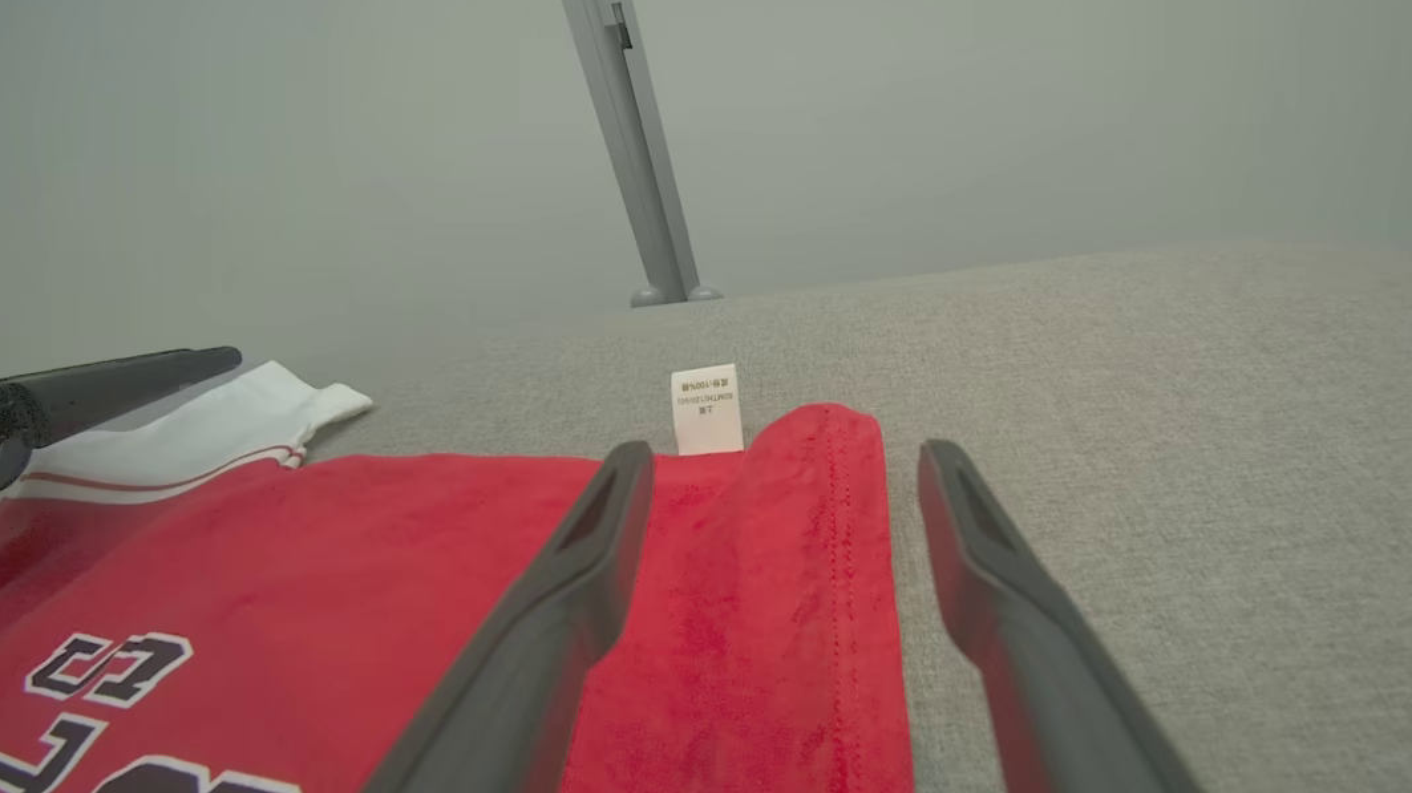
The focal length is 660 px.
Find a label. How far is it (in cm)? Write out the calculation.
Location: (704, 407)
Edge pixels: (701, 368), (710, 453)
Span in pixels = √((710 − 701)² + (453 − 368)²) = 85 px
True span ≈ 3.1 cm
Distance = focal length × true span / span in pixels = 660 × 3.1 / 85 = 24.1 cm
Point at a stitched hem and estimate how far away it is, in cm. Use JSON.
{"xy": [841, 614], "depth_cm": 17.2}
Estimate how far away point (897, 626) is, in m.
0.172
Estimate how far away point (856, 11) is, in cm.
53.7
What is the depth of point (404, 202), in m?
0.676
